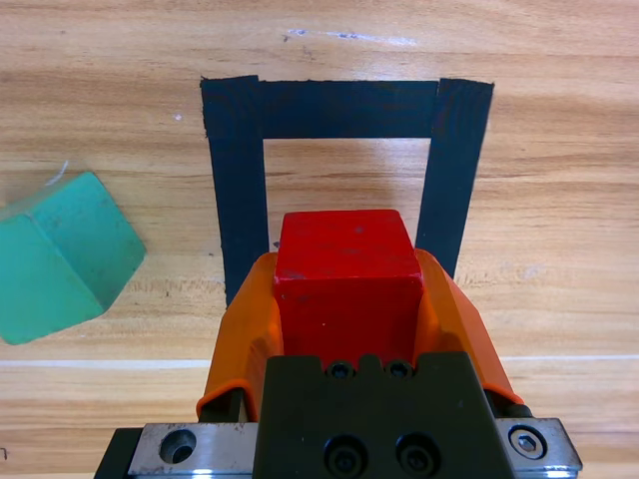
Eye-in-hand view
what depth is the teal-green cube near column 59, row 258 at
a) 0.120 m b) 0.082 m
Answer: a) 0.120 m
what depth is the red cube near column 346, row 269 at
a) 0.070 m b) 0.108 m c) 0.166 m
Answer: b) 0.108 m
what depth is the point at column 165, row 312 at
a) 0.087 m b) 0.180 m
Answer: b) 0.180 m
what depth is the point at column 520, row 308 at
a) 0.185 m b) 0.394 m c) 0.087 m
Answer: a) 0.185 m
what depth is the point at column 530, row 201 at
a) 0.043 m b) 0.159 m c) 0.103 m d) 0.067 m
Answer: b) 0.159 m
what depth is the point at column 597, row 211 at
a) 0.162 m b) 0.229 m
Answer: a) 0.162 m
